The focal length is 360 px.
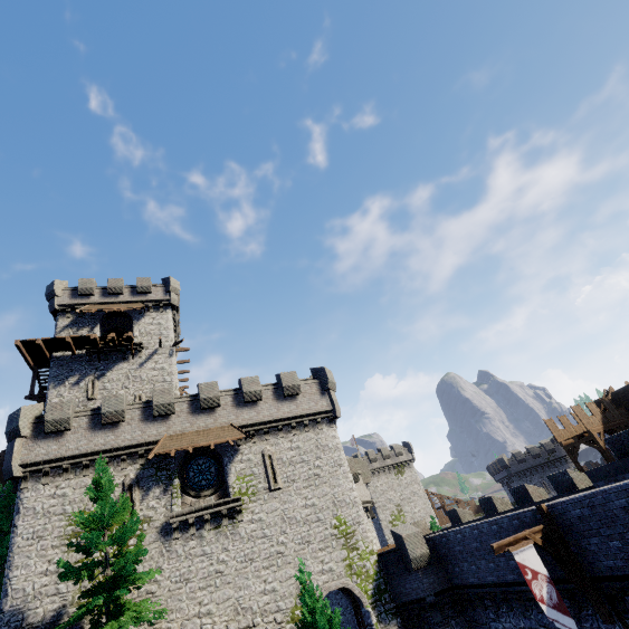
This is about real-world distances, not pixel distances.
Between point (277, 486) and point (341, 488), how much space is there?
14.4 ft

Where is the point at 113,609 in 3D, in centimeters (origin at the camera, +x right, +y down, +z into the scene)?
(-838, 1228, 1429)

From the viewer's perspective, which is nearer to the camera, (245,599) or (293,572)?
(245,599)

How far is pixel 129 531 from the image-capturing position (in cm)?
1565

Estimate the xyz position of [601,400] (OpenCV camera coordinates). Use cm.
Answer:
(2594, 796, 3383)

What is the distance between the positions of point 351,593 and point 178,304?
29.7 metres

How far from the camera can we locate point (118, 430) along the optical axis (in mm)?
21742

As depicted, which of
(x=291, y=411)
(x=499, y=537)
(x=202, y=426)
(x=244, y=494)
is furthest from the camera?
(x=291, y=411)

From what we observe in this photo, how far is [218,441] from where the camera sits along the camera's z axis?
2263cm

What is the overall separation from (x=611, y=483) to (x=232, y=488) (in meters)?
19.4

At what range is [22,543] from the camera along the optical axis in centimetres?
1752

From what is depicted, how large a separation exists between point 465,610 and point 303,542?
32.7 ft

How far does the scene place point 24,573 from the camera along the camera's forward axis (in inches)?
664

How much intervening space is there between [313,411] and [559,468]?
5637cm

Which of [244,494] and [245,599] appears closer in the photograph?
[245,599]

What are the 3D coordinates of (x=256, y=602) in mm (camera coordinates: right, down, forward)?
(-3196, 15599, 18971)

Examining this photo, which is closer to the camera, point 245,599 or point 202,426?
point 245,599

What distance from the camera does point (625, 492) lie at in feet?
42.9

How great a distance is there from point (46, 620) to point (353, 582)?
15.7 m

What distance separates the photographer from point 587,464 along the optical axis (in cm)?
6652

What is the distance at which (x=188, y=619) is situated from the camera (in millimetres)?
17720

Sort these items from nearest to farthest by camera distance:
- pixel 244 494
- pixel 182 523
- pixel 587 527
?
1. pixel 587 527
2. pixel 182 523
3. pixel 244 494

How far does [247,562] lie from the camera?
1994 cm
